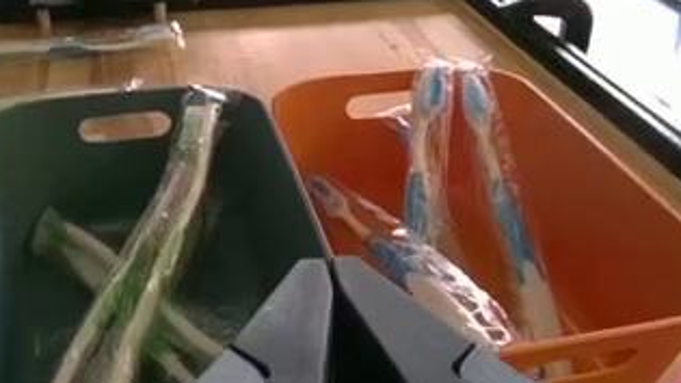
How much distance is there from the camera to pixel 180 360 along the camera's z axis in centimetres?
27.6

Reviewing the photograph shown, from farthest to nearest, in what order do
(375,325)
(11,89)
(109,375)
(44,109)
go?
(11,89) → (44,109) → (109,375) → (375,325)

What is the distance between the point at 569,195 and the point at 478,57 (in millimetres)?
297

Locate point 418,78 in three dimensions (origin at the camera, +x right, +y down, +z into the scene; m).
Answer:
(0.042, -0.062, 0.386)

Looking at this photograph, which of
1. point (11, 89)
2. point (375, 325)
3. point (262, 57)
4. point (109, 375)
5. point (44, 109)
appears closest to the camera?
point (375, 325)

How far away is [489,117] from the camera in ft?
1.237

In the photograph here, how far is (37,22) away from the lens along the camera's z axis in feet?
2.081

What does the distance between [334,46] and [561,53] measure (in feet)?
0.631

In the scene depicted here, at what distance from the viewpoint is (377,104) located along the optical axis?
0.407 metres

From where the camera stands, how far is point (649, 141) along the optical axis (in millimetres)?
495

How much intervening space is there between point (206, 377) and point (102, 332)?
234mm

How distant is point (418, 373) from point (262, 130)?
0.292 metres

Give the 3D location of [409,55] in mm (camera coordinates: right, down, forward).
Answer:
(60, -121, 621)

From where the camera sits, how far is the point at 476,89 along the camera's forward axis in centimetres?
38.3

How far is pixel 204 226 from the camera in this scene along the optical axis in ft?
1.207

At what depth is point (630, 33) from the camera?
301.9 centimetres

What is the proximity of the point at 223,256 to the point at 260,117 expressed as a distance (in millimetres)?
78

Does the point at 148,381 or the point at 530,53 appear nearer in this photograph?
the point at 148,381

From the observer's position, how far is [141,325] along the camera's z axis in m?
0.280

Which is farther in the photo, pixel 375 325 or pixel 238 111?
pixel 238 111

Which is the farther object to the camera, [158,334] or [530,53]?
[530,53]

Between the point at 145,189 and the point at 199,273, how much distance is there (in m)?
0.063

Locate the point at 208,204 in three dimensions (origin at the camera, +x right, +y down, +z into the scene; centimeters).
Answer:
(-7.2, 0.7, 37.4)
